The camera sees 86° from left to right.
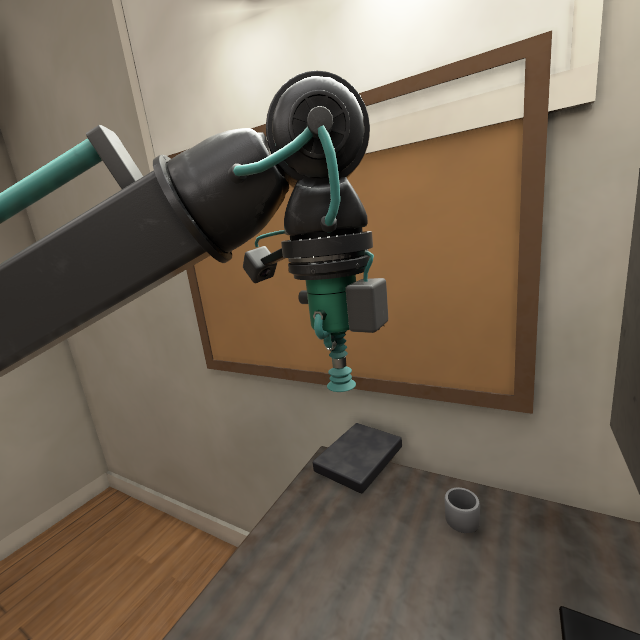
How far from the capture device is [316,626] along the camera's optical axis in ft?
1.853

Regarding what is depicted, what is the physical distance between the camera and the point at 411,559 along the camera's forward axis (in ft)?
2.159

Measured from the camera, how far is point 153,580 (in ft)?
4.854

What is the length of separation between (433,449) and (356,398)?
26.1cm

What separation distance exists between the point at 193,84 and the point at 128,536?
202.6 cm

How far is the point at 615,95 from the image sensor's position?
0.605 metres

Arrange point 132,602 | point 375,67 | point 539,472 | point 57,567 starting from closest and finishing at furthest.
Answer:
point 375,67
point 539,472
point 132,602
point 57,567

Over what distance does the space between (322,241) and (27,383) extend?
2.163m

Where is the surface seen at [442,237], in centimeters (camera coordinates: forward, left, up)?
(79.7, -28.7, 19.3)

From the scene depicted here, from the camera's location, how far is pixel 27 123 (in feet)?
4.932

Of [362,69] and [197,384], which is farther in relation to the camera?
[197,384]

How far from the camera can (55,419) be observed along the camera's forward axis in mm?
1852

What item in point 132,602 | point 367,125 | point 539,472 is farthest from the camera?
point 132,602

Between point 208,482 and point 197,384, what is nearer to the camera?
point 197,384

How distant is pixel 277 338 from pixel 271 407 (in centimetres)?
29.0

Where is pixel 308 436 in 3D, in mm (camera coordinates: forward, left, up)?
(1200, 41, -412)

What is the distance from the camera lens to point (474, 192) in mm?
740

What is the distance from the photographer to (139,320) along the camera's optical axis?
150.4 cm

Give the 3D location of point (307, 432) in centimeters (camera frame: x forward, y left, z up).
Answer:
(119.7, 4.4, -39.7)

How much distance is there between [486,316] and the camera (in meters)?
0.798

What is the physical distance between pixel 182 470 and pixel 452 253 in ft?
5.263

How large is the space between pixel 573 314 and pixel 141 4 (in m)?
1.459

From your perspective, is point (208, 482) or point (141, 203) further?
point (208, 482)
